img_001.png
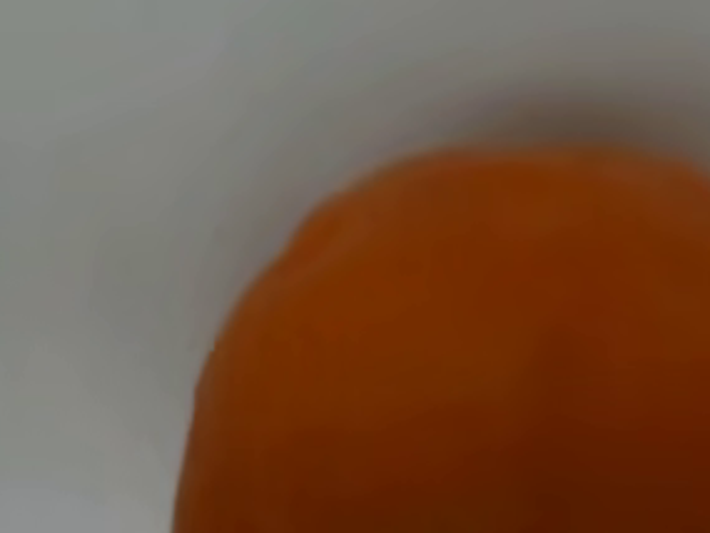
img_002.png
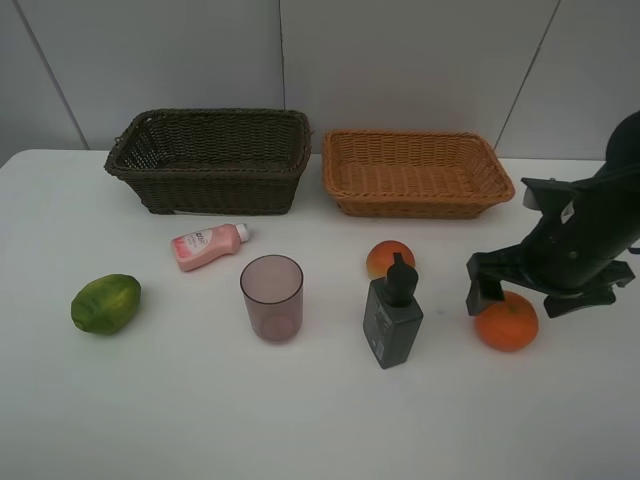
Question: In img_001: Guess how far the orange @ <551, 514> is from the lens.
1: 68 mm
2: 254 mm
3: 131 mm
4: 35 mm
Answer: 3

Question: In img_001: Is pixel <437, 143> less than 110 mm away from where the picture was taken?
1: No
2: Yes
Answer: 1

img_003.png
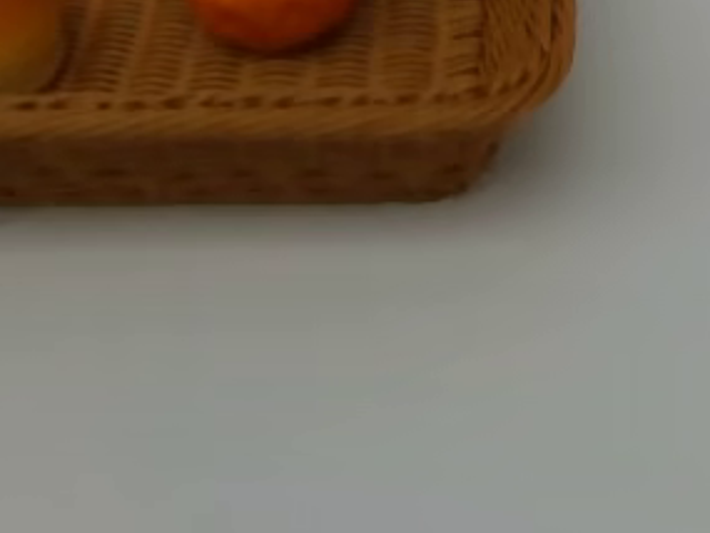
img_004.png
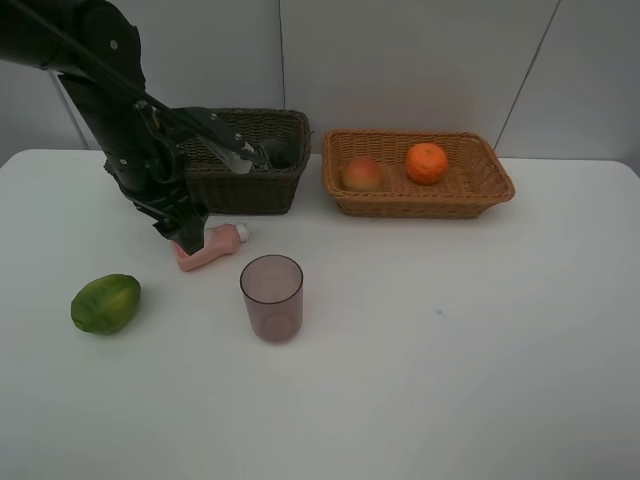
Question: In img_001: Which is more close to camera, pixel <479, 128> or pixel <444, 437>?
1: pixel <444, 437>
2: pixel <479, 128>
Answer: 1

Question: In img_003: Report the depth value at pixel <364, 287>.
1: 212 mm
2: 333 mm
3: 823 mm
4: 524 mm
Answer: 4

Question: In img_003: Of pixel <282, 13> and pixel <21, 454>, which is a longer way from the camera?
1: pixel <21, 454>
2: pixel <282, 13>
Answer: 2

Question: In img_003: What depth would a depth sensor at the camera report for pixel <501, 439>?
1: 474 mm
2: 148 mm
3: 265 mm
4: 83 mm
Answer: 1

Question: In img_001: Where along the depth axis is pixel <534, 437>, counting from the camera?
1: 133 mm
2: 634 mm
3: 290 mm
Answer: 1

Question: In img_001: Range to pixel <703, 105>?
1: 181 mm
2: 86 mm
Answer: 1

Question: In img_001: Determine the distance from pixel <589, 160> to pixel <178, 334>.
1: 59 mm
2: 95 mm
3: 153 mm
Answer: 1

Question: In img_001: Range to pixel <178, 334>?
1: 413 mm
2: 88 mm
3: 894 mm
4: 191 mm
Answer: 4

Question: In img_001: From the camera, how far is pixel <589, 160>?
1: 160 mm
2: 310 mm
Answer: 1

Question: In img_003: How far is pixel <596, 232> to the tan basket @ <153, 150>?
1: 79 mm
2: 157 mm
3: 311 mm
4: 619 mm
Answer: 2

